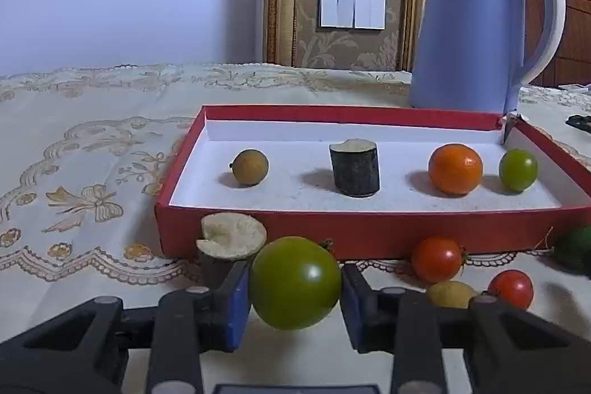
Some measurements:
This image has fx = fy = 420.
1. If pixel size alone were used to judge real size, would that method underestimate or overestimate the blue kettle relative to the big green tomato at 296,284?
underestimate
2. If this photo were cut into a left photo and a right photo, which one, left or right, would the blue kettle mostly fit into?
right
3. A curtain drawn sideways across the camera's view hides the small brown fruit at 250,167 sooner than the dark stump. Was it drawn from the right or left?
left
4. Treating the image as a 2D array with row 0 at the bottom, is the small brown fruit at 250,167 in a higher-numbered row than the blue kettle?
no
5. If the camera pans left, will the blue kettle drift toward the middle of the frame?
no
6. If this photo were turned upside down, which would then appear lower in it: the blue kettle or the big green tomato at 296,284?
the blue kettle
